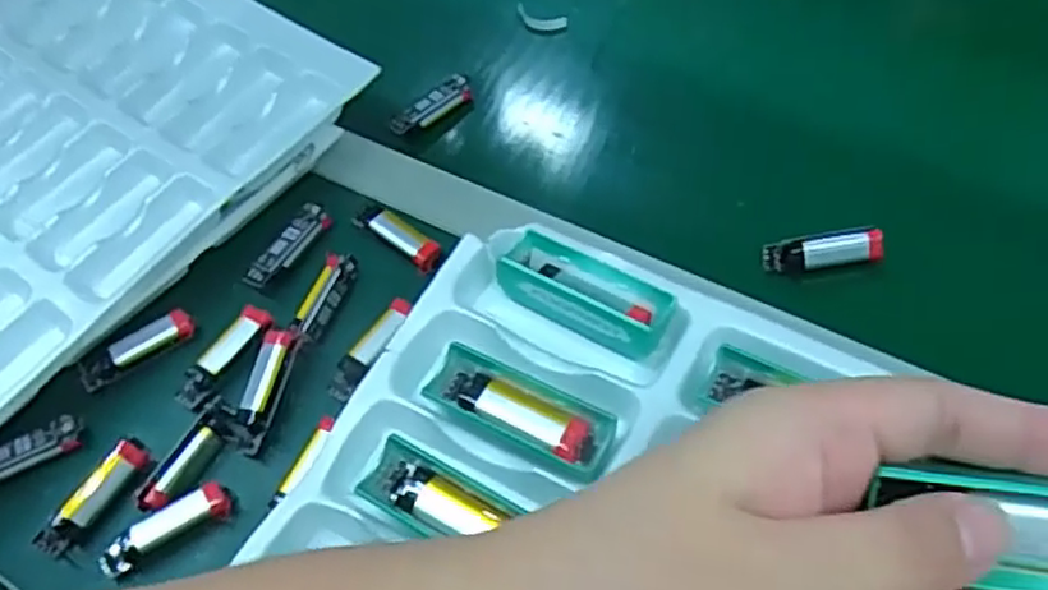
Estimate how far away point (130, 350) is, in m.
0.490
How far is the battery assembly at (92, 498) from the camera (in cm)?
44.8
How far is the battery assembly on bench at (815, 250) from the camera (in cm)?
49.9
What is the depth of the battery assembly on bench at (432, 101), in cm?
59.5
